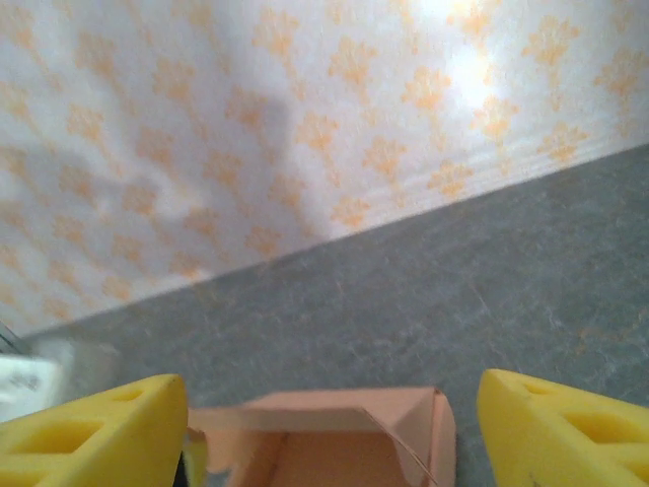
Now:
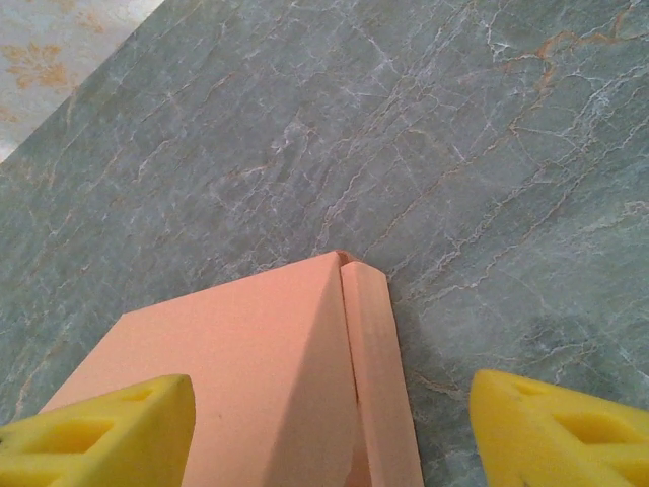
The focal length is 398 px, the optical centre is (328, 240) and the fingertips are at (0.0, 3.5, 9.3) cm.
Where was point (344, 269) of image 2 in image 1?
[437, 397]
